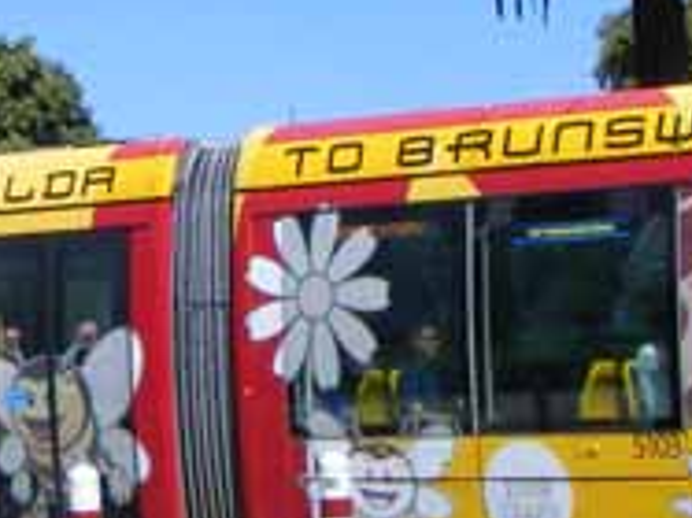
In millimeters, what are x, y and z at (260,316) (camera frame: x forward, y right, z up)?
(17670, -541, -366)

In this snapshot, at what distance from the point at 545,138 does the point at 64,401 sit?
4.01 meters

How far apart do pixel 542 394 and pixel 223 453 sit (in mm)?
2450

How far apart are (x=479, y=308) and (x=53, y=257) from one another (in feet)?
11.1

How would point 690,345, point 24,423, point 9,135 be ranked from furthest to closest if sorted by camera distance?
point 9,135 > point 24,423 > point 690,345

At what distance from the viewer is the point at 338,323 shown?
56.8 feet

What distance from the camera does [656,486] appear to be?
629 inches

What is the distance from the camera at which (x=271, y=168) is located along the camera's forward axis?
17765 millimetres

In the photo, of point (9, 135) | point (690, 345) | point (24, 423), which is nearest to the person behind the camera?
point (690, 345)

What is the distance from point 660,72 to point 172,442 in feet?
35.0

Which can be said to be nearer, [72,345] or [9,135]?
[72,345]

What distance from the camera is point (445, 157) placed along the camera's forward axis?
16916mm

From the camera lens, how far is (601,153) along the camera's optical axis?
642 inches

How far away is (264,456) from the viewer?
57.9ft

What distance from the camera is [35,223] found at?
18.8 meters

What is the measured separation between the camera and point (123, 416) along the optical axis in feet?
59.9

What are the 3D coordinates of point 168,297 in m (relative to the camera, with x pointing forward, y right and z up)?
(18.07, -1.16, -0.26)

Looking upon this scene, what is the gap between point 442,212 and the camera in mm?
16890

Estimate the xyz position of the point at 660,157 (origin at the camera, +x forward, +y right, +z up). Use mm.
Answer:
(16083, 1781, 583)

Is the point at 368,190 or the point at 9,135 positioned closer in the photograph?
the point at 368,190

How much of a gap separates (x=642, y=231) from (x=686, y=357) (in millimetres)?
784

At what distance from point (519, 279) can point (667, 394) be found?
3.87 ft

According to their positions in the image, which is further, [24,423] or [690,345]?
[24,423]
